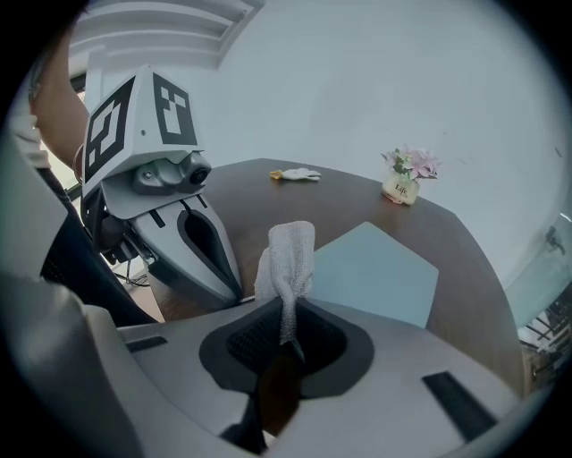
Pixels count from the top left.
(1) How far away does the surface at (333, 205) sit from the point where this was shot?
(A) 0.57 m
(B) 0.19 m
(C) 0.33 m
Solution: (C)
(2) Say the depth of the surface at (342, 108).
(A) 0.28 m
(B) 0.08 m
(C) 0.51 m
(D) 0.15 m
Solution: (C)
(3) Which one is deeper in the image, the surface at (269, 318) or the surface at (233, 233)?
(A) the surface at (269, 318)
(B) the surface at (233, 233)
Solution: (B)
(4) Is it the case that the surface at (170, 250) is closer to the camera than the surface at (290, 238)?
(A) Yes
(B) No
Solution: (A)
